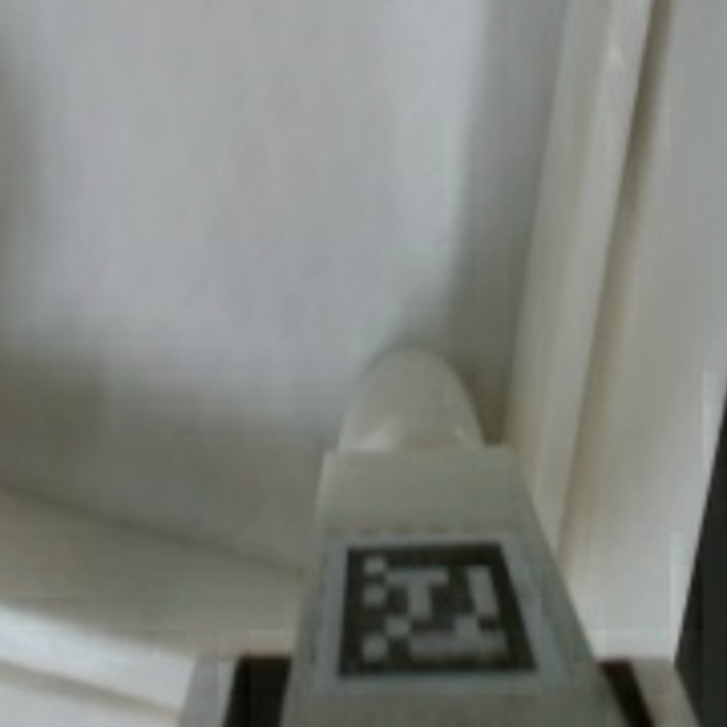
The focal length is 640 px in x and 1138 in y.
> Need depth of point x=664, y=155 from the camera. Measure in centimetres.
10.7 cm
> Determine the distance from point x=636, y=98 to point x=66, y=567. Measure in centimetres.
12.0 cm
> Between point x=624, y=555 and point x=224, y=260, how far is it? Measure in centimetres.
8.7 cm
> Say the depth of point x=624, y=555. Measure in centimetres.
11.9 cm
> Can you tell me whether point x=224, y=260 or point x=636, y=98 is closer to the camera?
point x=636, y=98
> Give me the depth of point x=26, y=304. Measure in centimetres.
13.7 cm
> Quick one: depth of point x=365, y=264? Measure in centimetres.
13.6 cm
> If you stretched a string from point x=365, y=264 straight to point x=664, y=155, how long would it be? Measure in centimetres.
5.9 cm
